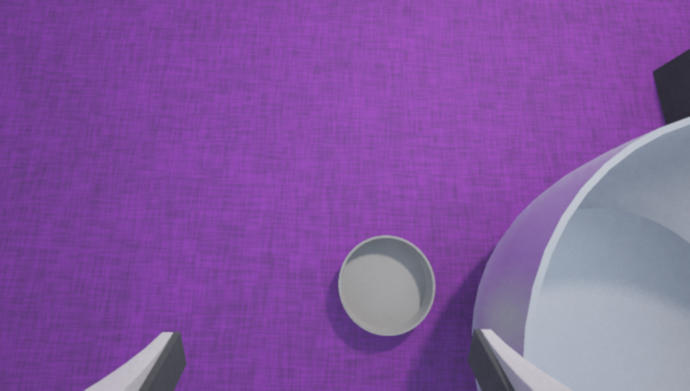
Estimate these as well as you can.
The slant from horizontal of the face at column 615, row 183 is 66 deg.
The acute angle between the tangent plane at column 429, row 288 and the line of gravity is 6 deg.
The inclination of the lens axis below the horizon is 78 deg.
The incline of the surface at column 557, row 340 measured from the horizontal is 0 deg.
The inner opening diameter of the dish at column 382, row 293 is 55 mm.
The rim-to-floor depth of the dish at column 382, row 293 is 13 mm.
